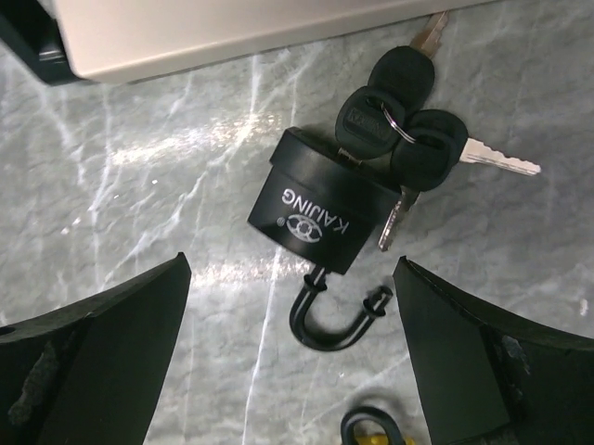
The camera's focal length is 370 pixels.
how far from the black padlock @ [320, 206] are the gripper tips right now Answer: About 0.028 meters straight-line.
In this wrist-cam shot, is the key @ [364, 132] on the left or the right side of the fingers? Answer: Hmm, right.
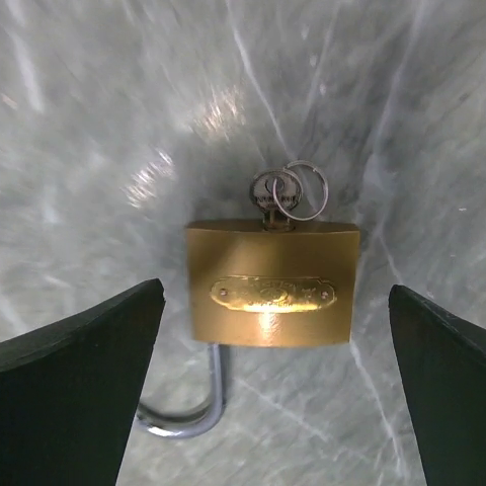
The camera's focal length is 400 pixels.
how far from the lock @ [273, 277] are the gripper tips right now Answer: About 0.006 meters straight-line.
